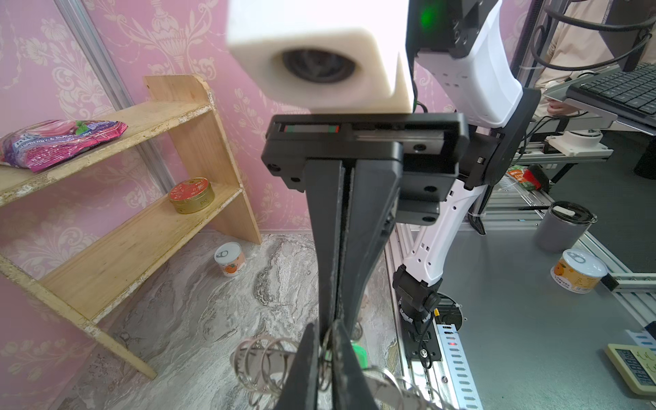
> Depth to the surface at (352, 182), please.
Roughly 10.5 cm.
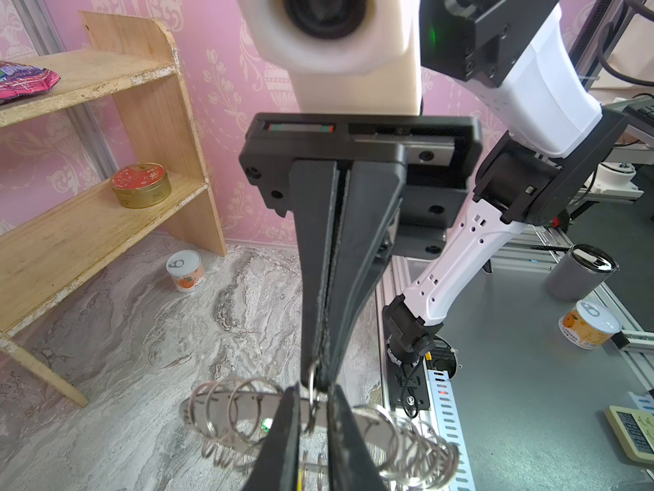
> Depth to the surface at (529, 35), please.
Roughly 17.9 cm.
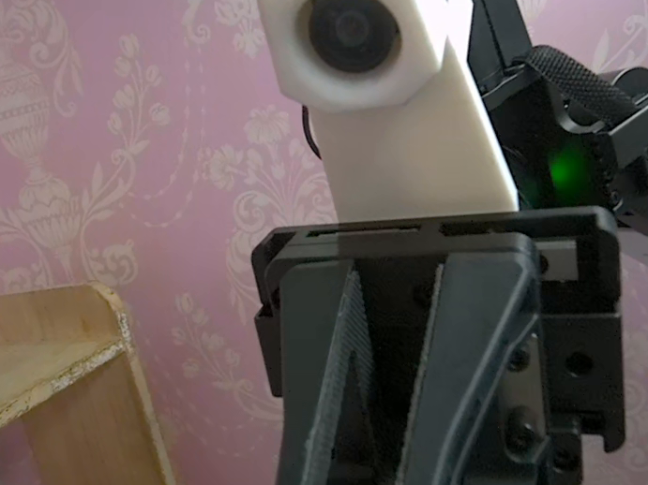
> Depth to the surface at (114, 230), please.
Roughly 73.9 cm.
